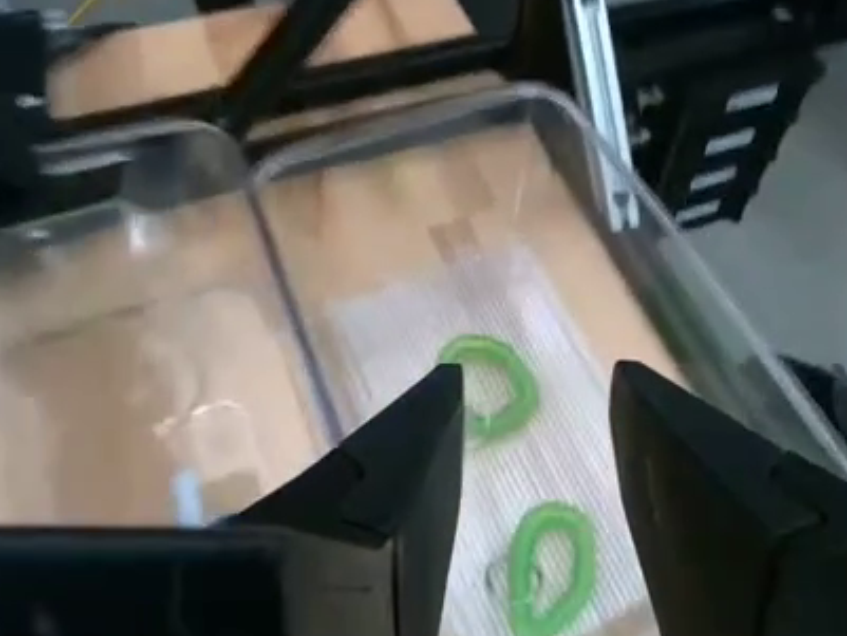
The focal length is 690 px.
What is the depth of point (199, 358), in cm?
35.2
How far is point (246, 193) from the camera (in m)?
0.287
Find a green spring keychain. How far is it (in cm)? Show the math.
Position in the image: (554, 516)
Edges: (510, 575), (594, 575)
Size in pixels = 594 − 510 = 84 px
Actual size ≈ 3.7 cm
Distance = focal length × actual size ÷ size in pixels = 690 × 3.7 ÷ 84 = 30.4 cm
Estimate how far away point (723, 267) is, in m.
1.354
